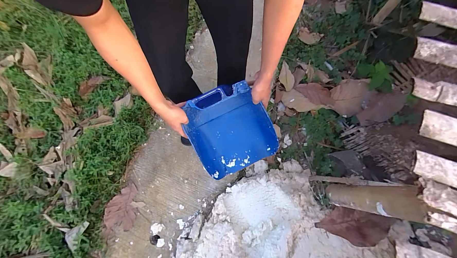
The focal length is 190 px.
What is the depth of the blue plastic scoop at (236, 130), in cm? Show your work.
Edge pixels: (211, 89), (247, 166)
Actual size ~ 31.7 cm
Size in the image = sqrt((247 - 211)**2 + (166 - 89)**2) = 85 px
Distance = focal length * actual size / size in the image = 190 * 31.7 / 85 = 70.9 cm
